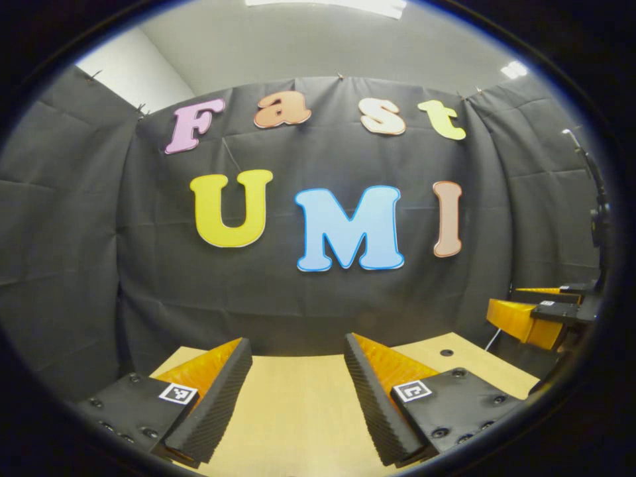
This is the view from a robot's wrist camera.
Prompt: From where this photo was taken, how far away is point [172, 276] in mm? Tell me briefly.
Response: 758 millimetres or so.

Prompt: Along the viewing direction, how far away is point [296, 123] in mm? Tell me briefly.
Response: Close to 851 millimetres.

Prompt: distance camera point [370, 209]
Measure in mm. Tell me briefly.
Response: Somewhere near 811 millimetres.

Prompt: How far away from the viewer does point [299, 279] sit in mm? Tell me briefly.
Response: Looks like 783 millimetres.

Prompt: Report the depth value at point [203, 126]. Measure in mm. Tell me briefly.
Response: Close to 834 millimetres.

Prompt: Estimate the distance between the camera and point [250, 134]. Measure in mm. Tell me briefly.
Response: Roughly 840 millimetres.

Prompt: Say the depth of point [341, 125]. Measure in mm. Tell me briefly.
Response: 843 millimetres or so.

